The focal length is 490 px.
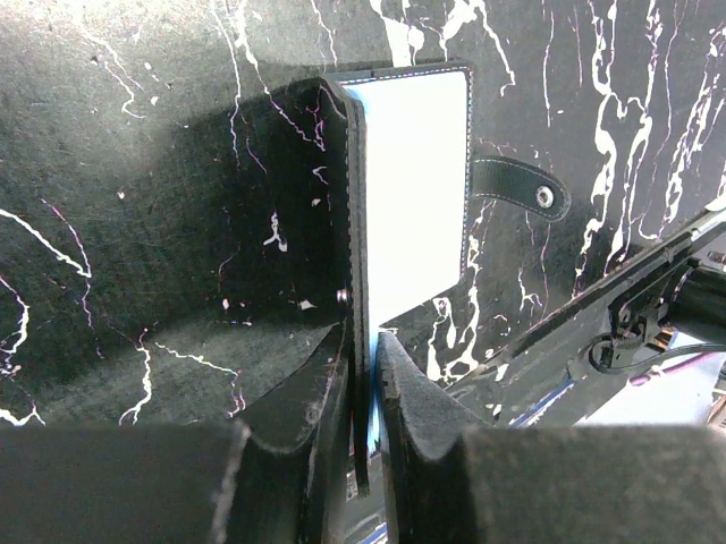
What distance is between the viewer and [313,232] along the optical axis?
192mm

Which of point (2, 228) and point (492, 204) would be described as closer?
point (2, 228)

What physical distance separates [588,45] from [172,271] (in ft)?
0.758

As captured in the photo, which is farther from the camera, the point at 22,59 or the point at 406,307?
the point at 406,307

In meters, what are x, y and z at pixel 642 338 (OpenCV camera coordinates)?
(0.240, 0.057, 0.413)

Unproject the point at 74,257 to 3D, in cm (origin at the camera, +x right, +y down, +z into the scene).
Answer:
(-8.5, -0.4, 14.5)

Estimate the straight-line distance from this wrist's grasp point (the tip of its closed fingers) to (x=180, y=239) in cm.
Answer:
6.8

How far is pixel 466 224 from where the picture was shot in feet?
0.796

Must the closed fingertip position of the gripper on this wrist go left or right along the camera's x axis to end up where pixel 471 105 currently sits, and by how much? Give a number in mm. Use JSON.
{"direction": "right", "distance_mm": 46}

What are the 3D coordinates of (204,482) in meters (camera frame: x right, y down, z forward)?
(-0.011, 0.014, 0.034)

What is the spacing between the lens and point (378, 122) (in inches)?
7.03

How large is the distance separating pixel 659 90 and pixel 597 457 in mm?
350

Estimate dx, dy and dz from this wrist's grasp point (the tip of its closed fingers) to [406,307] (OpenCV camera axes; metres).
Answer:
(0.020, -0.003, 0.073)

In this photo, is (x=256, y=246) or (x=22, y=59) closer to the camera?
(x=22, y=59)

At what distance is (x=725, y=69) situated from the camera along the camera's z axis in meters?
0.353

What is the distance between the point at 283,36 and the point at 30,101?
0.075 m

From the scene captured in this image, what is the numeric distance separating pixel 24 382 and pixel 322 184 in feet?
0.383

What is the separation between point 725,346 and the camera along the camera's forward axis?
0.390 m

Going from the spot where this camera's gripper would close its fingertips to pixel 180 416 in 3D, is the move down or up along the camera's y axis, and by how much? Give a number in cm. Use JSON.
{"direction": "down", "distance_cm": 3.6}

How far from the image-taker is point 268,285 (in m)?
0.188

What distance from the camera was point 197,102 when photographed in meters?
0.150

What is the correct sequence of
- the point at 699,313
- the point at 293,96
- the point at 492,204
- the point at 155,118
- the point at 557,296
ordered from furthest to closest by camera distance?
1. the point at 699,313
2. the point at 557,296
3. the point at 492,204
4. the point at 293,96
5. the point at 155,118

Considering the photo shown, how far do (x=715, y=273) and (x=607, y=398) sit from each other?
14.1 cm

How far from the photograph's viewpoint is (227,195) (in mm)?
166

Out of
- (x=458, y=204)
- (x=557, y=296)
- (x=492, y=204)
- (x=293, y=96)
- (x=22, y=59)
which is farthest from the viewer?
(x=557, y=296)

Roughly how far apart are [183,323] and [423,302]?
118 mm

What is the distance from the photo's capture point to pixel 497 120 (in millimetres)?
230
